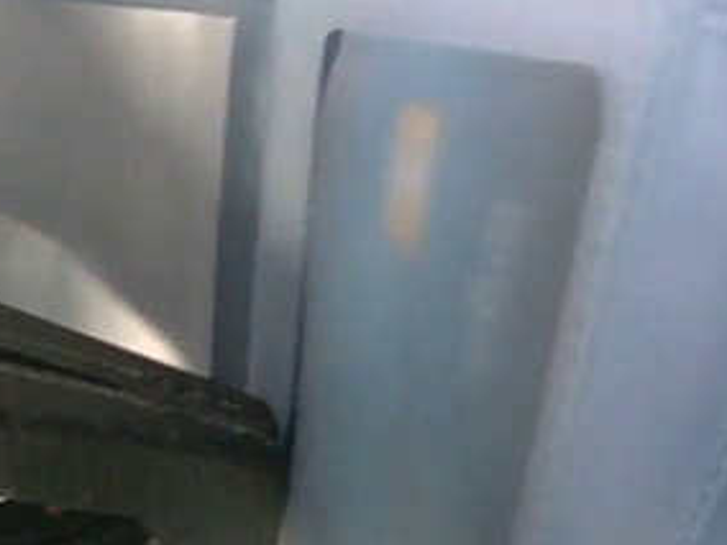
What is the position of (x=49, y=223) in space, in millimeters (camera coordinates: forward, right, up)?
(146, -42, 6)

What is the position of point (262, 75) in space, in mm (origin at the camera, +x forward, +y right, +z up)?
(118, -11, 20)

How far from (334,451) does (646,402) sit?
33 mm

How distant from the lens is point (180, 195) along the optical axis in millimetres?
132

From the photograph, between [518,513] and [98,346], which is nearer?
[518,513]

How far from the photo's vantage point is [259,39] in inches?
4.66

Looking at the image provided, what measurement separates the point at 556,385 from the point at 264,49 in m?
0.052

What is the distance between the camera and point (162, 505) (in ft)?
0.354

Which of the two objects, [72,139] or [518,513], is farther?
[72,139]

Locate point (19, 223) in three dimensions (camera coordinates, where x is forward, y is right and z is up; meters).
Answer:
(0.148, -0.047, 0.007)

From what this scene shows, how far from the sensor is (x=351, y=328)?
0.341ft

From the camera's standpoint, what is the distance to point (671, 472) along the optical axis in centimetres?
8.7

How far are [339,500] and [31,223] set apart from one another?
6.6cm

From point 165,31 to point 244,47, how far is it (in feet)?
0.043

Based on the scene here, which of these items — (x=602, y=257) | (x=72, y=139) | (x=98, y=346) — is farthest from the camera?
(x=72, y=139)

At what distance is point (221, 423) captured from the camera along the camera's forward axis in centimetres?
11.3

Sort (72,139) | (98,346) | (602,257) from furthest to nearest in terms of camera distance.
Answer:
1. (72,139)
2. (98,346)
3. (602,257)

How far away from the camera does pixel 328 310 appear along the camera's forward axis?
10.7 centimetres

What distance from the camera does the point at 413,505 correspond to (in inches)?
3.85

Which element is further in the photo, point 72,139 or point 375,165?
point 72,139

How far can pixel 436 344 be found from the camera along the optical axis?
9.5 cm
